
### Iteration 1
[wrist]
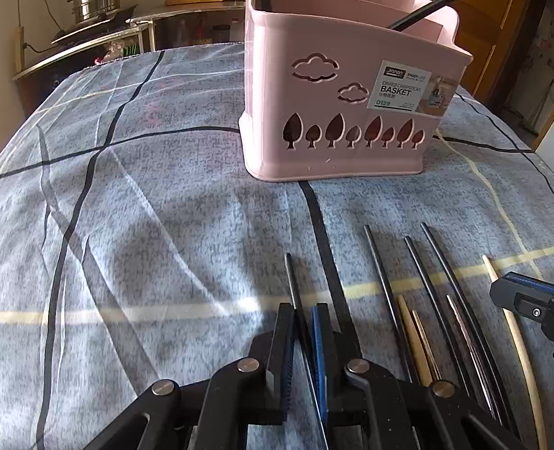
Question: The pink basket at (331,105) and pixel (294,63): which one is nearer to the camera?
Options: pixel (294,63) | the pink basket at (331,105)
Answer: pixel (294,63)

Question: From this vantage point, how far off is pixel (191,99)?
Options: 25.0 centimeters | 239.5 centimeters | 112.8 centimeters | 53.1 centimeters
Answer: 25.0 centimeters

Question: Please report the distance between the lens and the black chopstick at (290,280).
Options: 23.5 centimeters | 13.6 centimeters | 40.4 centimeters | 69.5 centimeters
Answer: 13.6 centimeters


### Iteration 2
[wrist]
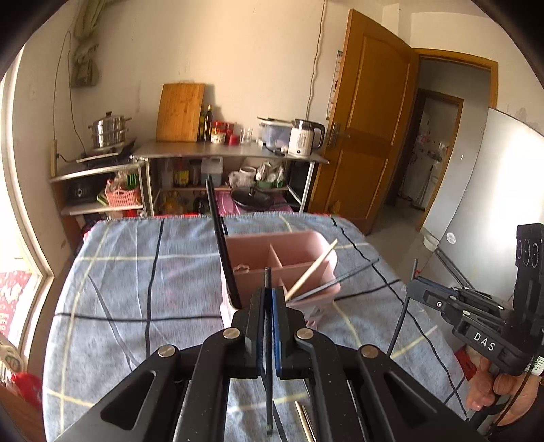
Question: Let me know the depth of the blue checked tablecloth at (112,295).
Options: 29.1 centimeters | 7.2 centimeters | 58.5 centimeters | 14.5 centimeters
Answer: 29.1 centimeters

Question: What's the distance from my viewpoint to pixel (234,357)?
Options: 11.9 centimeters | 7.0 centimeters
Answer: 7.0 centimeters

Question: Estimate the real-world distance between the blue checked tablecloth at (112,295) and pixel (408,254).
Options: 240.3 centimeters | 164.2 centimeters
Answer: 240.3 centimeters

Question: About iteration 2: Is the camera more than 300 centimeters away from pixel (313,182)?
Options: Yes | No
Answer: No


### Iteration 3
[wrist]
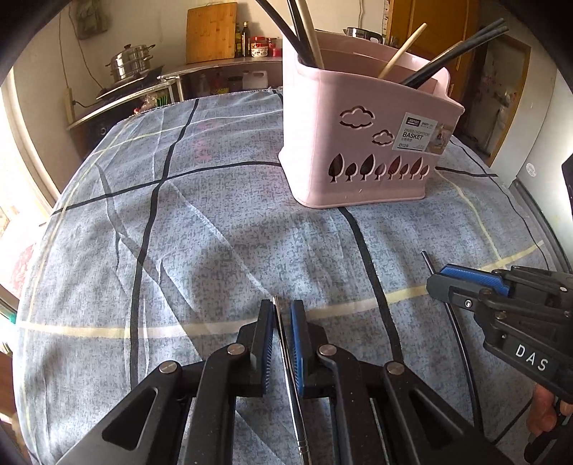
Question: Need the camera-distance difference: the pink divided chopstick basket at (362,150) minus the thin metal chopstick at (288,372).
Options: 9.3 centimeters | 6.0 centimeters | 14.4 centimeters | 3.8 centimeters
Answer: 3.8 centimeters

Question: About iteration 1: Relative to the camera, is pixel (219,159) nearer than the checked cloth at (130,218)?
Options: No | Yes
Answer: No

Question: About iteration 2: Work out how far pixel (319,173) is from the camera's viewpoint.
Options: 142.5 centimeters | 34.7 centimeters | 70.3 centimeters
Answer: 142.5 centimeters

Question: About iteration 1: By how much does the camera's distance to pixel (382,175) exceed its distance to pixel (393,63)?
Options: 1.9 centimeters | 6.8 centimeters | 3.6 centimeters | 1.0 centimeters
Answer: 6.8 centimeters

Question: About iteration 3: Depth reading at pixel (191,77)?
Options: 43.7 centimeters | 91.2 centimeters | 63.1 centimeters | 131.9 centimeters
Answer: 91.2 centimeters

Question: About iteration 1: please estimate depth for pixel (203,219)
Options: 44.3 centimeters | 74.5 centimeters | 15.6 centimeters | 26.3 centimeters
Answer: 15.6 centimeters

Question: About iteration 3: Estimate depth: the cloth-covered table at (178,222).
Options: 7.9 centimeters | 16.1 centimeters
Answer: 16.1 centimeters

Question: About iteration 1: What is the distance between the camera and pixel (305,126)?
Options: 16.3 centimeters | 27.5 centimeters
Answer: 16.3 centimeters

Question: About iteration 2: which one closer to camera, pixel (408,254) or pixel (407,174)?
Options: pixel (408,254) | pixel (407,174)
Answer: pixel (408,254)

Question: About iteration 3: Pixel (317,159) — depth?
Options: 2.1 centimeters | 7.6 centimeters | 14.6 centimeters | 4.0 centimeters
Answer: 14.6 centimeters

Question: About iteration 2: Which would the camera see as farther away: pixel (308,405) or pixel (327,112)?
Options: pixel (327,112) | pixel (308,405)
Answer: pixel (327,112)

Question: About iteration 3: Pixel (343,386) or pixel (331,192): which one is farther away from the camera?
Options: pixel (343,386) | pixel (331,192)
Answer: pixel (331,192)

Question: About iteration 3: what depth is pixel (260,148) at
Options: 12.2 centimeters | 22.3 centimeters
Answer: 22.3 centimeters

